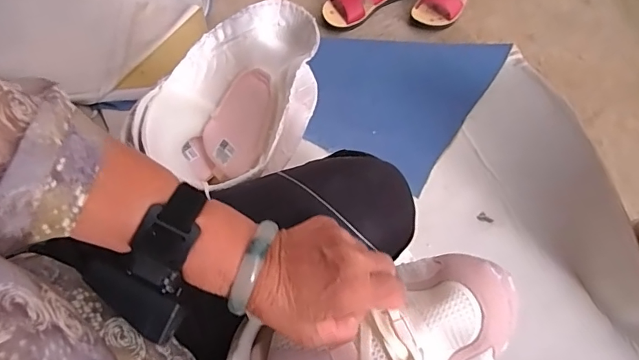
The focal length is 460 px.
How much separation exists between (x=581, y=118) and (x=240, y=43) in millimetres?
737

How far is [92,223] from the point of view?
0.910 ft

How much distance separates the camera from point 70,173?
0.262 metres

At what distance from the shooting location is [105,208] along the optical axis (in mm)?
275

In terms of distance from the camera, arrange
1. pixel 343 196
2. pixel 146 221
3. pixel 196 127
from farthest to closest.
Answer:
pixel 196 127 → pixel 343 196 → pixel 146 221

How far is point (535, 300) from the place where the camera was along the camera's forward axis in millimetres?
790

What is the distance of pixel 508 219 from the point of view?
0.840 m

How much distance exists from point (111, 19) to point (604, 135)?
1.011 meters

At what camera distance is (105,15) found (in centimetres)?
95.9

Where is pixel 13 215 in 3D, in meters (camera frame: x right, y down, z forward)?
(-0.171, 0.020, 0.245)

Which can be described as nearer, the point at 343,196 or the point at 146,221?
the point at 146,221

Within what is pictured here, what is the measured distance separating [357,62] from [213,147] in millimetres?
473

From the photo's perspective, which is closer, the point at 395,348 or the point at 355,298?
the point at 355,298

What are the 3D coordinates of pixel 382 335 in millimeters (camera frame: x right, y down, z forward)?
(45, 114, 351)

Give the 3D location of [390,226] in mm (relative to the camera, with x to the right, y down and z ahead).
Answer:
(59, 39, 406)

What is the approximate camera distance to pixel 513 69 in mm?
906

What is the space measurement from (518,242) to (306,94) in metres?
0.497

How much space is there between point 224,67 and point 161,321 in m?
0.294

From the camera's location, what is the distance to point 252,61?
479 mm

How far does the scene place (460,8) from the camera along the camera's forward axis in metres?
0.978

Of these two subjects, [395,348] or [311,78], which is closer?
[395,348]

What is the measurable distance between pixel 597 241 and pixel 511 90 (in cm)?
29.6

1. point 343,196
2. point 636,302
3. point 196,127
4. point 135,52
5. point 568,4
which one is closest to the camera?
point 343,196
